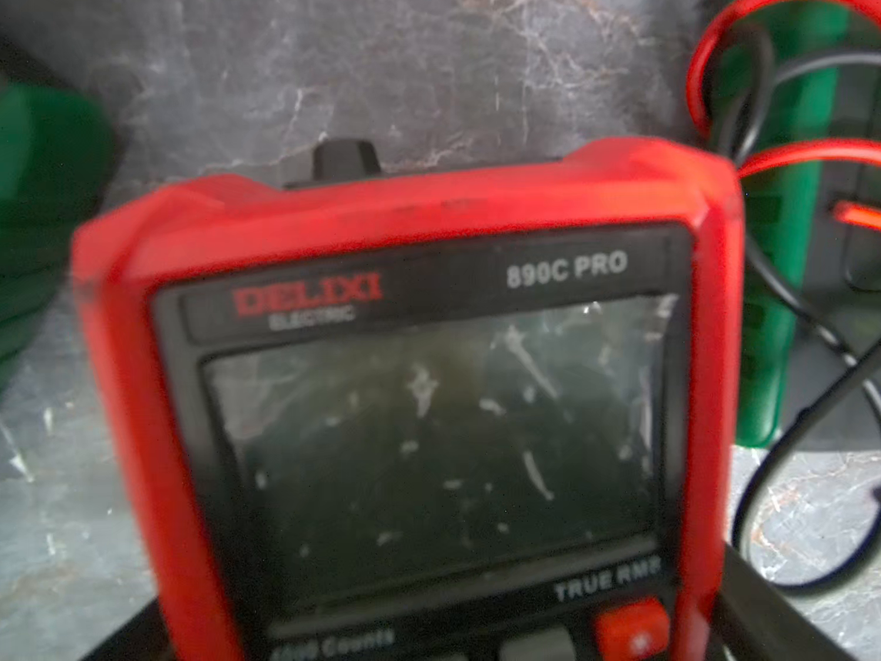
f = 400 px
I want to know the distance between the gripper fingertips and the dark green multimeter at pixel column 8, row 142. 10 cm.
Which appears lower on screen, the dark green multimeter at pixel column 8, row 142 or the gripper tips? The gripper tips.
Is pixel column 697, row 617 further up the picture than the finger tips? No.
